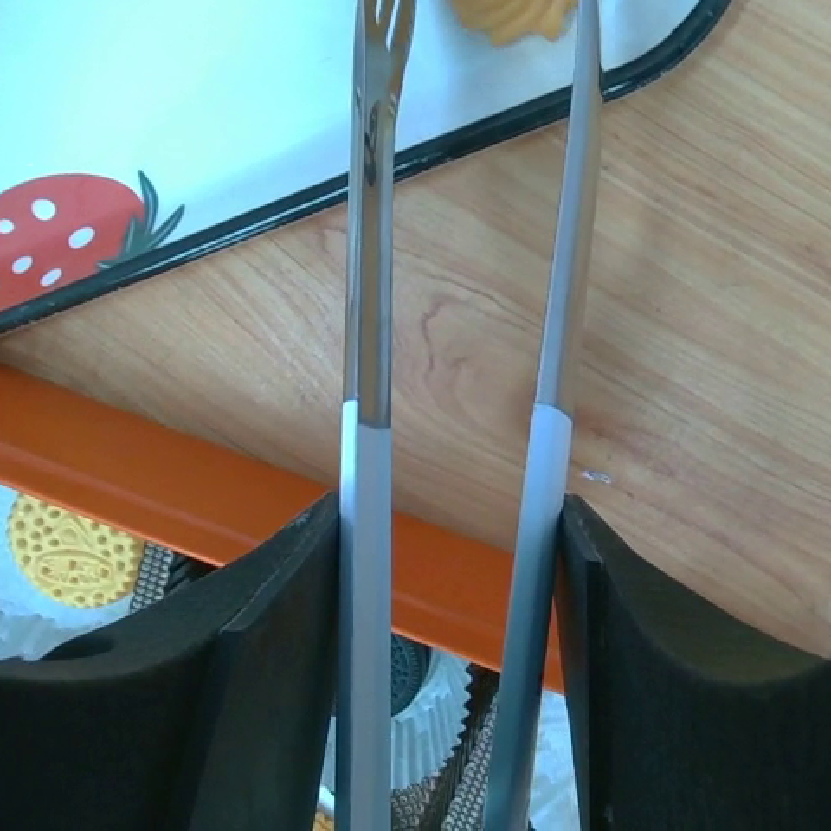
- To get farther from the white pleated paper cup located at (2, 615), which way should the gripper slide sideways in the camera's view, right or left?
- right
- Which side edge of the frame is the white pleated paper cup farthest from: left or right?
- right
